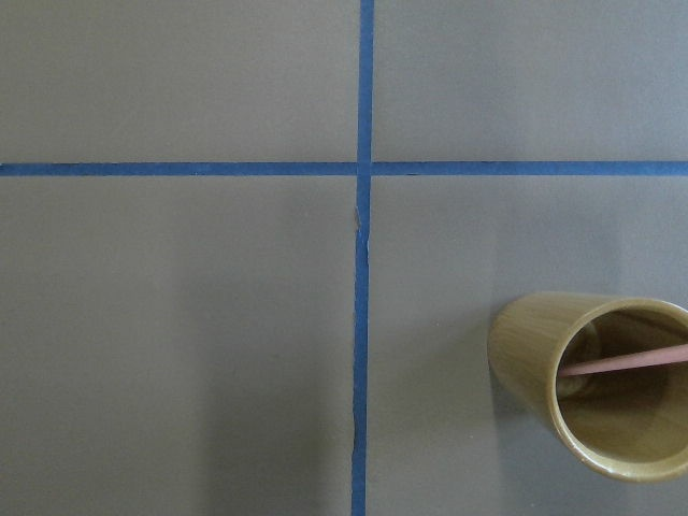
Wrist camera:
1. Using depth, how far is the point at (319, 209) from the point at (37, 391)? A rough figure will do. Reply in plain English.
As the crow flies, the point at (319, 209) to the point at (37, 391) is 257 mm.
2. The point at (541, 226) — depth? A rough figure will do. Reply in plain English.
The distance between the lens and the point at (541, 226) is 357 mm.
3. What's the distance to the point at (463, 38) from the camera position? A rough figure will do. Reply in plain English.
The depth of the point at (463, 38) is 365 mm.
4. The point at (354, 360) and the point at (541, 226): distance? A rough figure will do. Reply in plain English.
In the real scene, the point at (354, 360) and the point at (541, 226) are separated by 166 mm, point to point.
5. the depth at the point at (65, 417)? A rough figure will do. Reply in plain English.
The point at (65, 417) is at a depth of 376 mm.
6. How far does the point at (319, 209) lie from the point of view of this shot? A rough figure will do. Reply in plain English.
Measured from the camera, the point at (319, 209) is 368 mm away.
